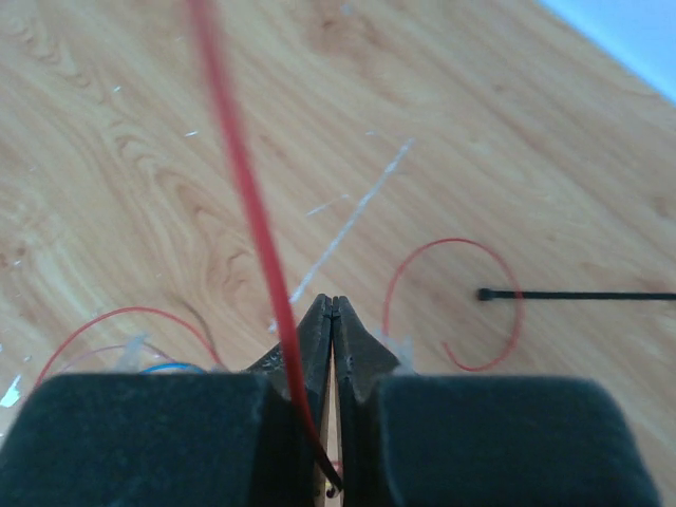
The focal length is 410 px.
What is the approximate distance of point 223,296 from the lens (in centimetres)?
25.6

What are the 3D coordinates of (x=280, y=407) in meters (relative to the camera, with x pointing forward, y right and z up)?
(0.042, -0.006, -0.016)

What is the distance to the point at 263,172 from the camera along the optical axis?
0.924ft

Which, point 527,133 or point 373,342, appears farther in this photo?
point 527,133

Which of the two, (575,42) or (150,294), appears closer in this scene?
(150,294)

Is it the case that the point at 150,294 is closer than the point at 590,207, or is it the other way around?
the point at 150,294

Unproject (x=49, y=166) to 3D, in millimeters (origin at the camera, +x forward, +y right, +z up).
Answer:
(269, -189, 56)

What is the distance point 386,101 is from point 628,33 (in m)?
0.221

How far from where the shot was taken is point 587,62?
0.336 metres

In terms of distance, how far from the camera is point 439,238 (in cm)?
28.1

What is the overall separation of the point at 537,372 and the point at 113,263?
0.909 ft

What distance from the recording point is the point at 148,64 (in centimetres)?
29.7

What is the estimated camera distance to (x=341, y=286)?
26.5 cm

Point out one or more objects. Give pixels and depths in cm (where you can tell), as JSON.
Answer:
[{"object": "zip tie", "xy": [576, 297]}, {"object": "red curl", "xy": [517, 319], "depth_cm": 27.0}, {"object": "red wire", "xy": [245, 180]}]

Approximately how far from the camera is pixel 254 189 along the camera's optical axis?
27.5cm

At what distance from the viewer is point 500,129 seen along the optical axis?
310mm

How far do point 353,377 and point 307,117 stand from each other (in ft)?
0.828

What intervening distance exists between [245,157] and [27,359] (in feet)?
0.585
